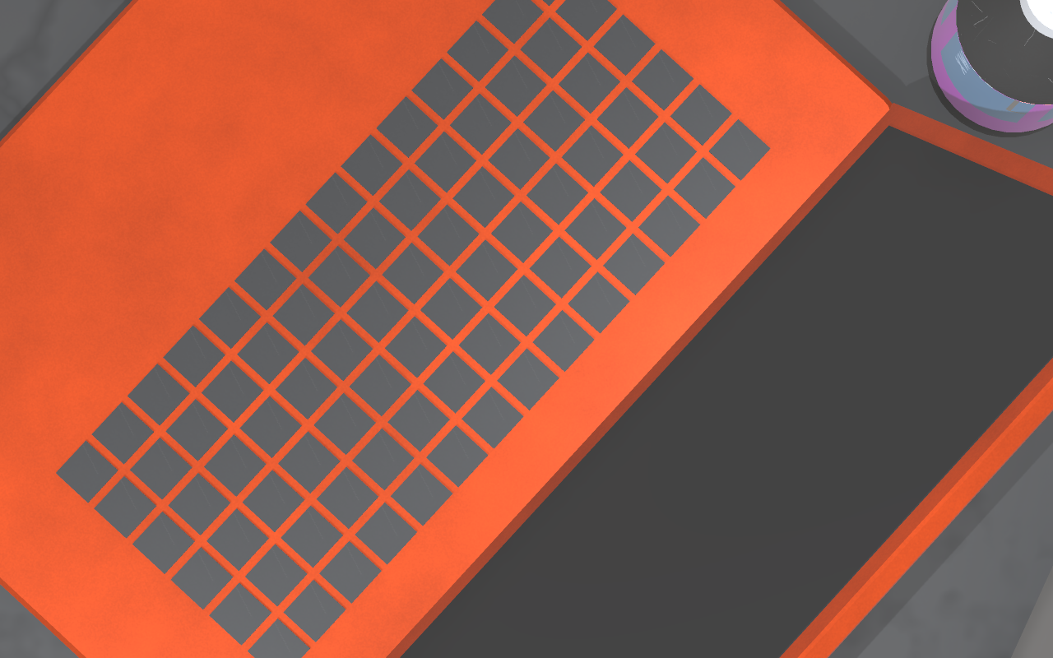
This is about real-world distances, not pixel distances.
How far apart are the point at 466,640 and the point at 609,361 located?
0.118 m

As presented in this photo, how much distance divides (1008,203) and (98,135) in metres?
0.336

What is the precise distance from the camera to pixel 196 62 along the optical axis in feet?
4.100

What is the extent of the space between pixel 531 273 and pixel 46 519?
7.77 inches

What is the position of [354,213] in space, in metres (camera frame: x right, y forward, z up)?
(-0.063, 1.245, 0.042)

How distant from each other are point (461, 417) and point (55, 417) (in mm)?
148

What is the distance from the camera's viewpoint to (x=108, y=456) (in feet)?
4.066

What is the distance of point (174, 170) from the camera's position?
4.091 ft

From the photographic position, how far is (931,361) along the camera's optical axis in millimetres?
1106

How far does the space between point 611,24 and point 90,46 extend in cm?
19.1

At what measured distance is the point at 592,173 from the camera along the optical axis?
1246mm

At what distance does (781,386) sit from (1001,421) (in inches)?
4.94

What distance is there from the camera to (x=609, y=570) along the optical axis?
1.161 metres

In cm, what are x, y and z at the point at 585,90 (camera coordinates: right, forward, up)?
(2.1, 124.8, 8.7)

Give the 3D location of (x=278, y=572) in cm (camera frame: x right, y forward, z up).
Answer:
(-9.0, 123.5, -8.8)

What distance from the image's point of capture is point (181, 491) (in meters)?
1.237

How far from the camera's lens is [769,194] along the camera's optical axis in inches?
49.06

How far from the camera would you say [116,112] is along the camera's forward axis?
4.096ft
